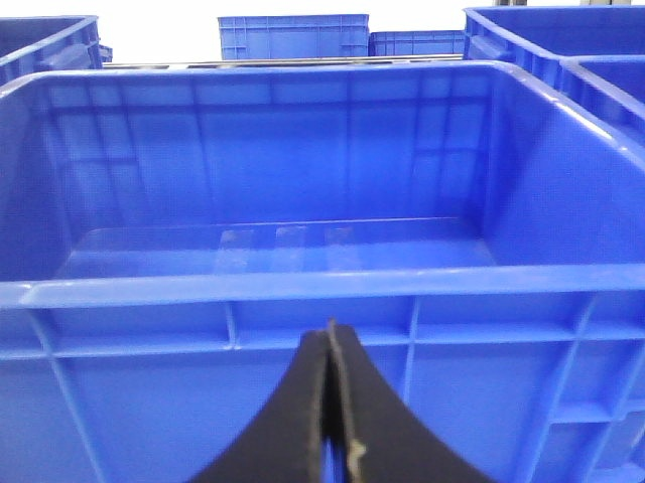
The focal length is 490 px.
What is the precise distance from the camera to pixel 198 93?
0.425 meters

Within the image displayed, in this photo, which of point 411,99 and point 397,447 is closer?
point 397,447

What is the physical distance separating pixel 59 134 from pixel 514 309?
16.17 inches

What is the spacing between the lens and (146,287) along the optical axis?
16.8 centimetres

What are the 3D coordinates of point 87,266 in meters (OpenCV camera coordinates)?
(-0.212, 0.031, 0.440)

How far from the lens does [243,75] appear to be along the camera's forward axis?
1.372ft

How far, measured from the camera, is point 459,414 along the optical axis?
21.1cm

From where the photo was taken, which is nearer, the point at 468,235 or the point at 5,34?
the point at 468,235

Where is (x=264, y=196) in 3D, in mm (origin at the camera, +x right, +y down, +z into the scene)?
(-60, -33, 474)

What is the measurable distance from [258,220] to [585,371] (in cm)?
34.2

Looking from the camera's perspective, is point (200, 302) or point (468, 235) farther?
point (468, 235)

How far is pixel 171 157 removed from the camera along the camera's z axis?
1.488 ft

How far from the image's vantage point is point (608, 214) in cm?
27.7

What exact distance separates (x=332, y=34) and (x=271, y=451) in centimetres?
120.2

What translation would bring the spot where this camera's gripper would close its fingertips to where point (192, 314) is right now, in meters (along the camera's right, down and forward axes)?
(-0.047, -0.003, 0.056)

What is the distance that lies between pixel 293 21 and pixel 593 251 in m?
1.016

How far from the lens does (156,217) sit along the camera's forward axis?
484mm

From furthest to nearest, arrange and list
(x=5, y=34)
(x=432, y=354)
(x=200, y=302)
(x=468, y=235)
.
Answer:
(x=5, y=34), (x=468, y=235), (x=432, y=354), (x=200, y=302)

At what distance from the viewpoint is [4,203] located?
0.365 m

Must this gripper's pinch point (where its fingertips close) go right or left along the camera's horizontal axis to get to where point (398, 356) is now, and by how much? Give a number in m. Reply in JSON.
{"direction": "right", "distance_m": 0.027}

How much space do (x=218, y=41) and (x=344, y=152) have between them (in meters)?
0.892

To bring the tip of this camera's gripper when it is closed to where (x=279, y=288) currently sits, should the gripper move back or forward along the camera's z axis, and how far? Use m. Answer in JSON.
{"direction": "forward", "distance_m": 0.049}

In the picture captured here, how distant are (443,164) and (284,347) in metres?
0.326

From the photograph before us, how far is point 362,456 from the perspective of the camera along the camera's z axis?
67mm

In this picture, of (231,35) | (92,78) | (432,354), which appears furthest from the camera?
(231,35)

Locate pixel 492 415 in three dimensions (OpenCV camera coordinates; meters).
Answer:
(0.071, 0.078, 0.212)

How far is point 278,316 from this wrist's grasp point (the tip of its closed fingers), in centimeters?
6.1
